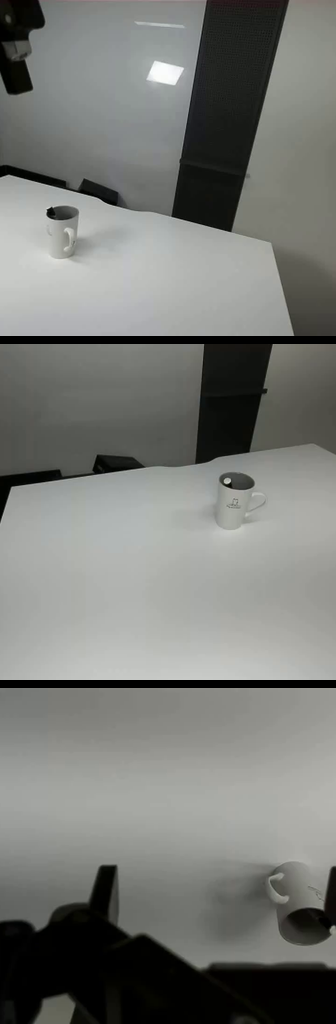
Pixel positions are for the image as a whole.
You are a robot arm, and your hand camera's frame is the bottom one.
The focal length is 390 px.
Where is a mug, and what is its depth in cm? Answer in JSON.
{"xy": [293, 887], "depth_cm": 64.0}
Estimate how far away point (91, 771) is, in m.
0.650
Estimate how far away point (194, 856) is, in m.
0.722
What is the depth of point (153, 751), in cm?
61.7
